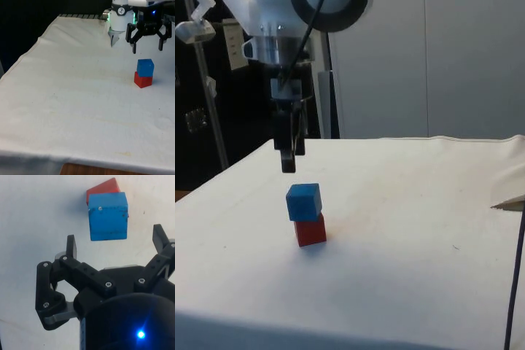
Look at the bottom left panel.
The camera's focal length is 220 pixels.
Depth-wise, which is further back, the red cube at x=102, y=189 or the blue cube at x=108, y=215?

the red cube

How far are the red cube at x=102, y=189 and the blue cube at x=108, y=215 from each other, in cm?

around 7.3 cm

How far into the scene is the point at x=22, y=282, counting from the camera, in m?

around 0.485 m

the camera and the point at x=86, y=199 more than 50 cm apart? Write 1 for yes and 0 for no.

0

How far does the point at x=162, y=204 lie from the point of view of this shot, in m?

around 0.374 m

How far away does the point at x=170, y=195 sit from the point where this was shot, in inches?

around 14.3 in

